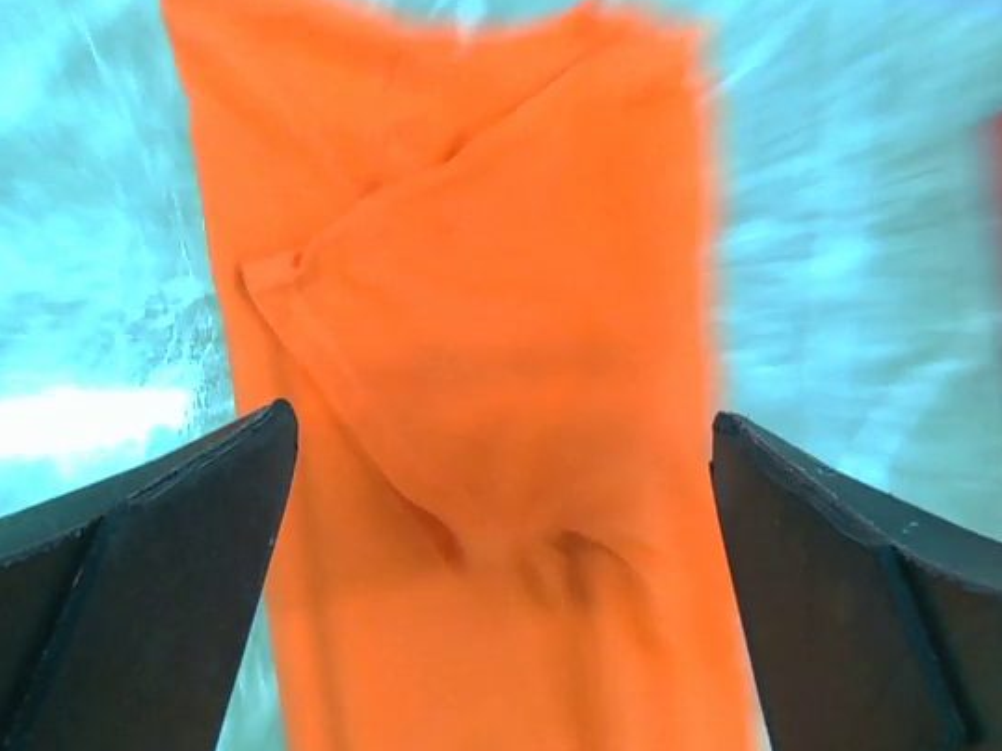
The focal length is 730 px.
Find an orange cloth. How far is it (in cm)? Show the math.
Position in the image: (460, 222)
Endpoints: (233, 372), (707, 337)
Size in pixels = sqrt((707 - 233)^2 + (372 - 337)^2) = 475 px
True size: about 21.7 cm
Distance from the camera = focal length * true size / size in pixels = 730 * 21.7 / 475 = 33.3 cm
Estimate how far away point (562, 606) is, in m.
0.31
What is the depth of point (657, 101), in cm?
35.9
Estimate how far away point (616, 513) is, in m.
0.32
